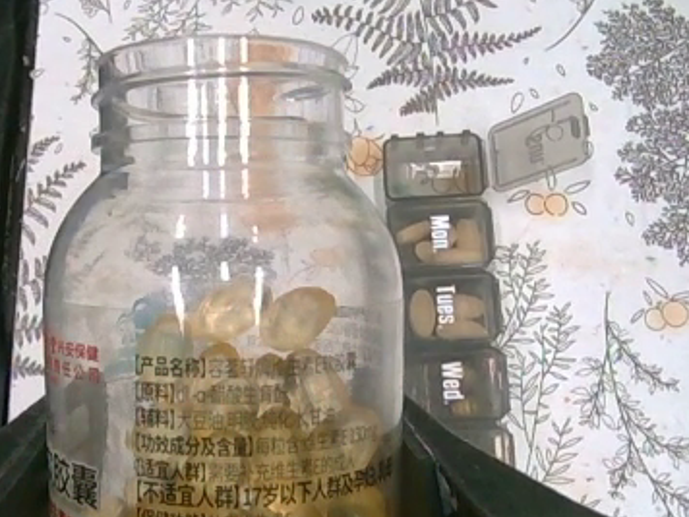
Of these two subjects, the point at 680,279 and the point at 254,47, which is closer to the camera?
the point at 254,47

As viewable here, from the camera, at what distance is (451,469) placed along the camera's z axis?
9.6 cm

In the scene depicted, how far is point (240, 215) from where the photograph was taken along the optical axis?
94 millimetres

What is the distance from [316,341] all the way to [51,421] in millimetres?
38

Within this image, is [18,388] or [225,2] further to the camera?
[225,2]

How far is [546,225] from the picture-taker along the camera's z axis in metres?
0.321

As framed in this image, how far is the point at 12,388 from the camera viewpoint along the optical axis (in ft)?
1.008

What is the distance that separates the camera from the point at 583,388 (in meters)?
0.301

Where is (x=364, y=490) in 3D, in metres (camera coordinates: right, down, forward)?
(0.002, 0.030, 0.097)

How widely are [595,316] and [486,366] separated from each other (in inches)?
2.22

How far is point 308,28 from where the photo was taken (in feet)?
1.158

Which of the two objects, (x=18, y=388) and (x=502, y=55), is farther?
(x=502, y=55)

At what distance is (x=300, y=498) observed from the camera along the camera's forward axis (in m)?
0.090

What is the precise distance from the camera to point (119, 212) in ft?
0.313

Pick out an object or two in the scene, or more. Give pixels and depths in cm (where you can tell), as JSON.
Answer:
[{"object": "clear pill bottle", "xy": [221, 405]}, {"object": "pill organizer", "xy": [451, 306], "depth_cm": 29.1}]

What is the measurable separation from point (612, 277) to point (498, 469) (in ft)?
0.759

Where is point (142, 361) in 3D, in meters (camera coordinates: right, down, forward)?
(-0.024, 0.012, 0.089)

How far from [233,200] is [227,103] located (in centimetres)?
1.2
